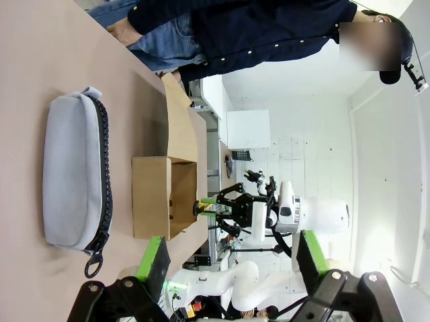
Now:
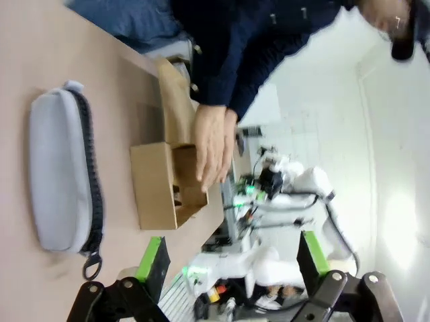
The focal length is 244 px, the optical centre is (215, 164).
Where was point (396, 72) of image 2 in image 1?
[387, 107]
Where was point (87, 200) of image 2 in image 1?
[99, 201]
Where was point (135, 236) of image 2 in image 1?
[130, 242]
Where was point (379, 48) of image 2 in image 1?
[373, 83]
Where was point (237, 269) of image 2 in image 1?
[216, 287]
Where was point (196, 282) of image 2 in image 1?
[175, 296]
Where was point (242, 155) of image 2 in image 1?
[229, 176]
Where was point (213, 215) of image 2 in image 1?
[200, 231]
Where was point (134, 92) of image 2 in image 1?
[140, 105]
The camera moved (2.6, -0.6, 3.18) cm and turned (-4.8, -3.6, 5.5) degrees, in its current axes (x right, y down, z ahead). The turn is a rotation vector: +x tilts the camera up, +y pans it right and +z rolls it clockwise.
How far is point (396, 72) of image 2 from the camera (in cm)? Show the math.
Same point in image 1: (387, 107)
Lens distortion: too large to triangulate
Estimated depth ≈ 193.2 cm
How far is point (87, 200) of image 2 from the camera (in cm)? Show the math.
Same point in image 1: (99, 201)
Lens distortion: too large to triangulate
Estimated depth ≈ 25.3 cm
